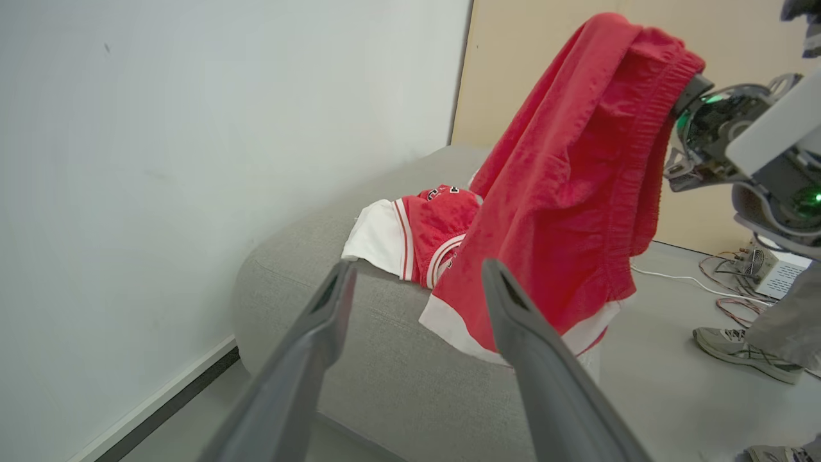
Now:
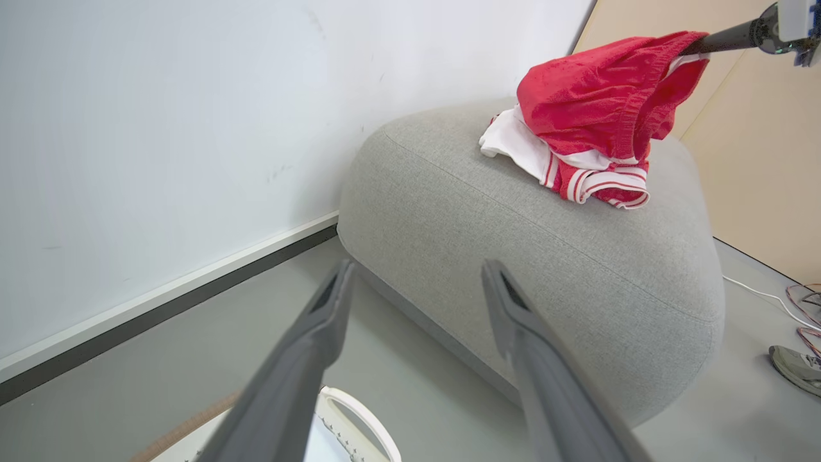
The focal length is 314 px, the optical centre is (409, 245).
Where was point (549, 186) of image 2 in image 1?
[408, 279]
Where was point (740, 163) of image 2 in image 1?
hidden
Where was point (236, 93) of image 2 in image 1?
[86, 267]
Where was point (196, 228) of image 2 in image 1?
[78, 402]
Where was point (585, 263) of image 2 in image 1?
[450, 351]
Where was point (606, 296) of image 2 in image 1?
[475, 380]
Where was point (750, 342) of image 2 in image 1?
[677, 329]
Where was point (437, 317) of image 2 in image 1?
[350, 423]
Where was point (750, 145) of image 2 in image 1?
hidden
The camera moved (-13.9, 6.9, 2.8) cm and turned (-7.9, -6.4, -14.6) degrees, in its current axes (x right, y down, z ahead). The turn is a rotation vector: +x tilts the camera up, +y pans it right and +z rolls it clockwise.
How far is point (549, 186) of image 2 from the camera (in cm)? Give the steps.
In image 1: (408, 279)
Lens distortion: small
Without the rotation = (408, 279) rotated by (7.9, 6.4, 14.6) degrees = (440, 239)
Parallax in x = 440 - 549 = -109 px
Pixels from centre = 440 - 409 = 31 px
Depth = (focal length * move right - pixels from centre * move ahead) / parallax = (314 * (-13.9) - 31 * 2.8) / (-109) = (-4364.6 - 86.8) / (-109) = -4451.4 / (-109) = 40.8 cm
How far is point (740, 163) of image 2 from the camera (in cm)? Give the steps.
In image 1: hidden, so can't triangulate
Depth: about 113.2 cm
